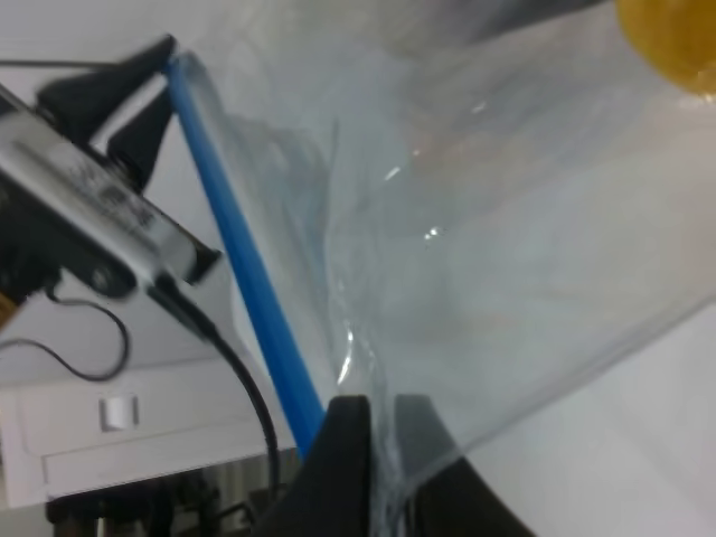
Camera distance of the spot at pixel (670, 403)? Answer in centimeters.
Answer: About 27.4 centimeters
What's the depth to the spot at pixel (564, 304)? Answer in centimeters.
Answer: About 29.7 centimeters
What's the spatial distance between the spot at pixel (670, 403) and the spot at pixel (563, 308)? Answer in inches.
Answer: About 2.2 inches
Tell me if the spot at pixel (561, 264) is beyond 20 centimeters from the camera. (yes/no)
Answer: Yes
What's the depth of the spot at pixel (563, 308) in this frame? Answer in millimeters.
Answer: About 298 millimeters
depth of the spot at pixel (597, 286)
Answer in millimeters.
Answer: About 285 millimeters
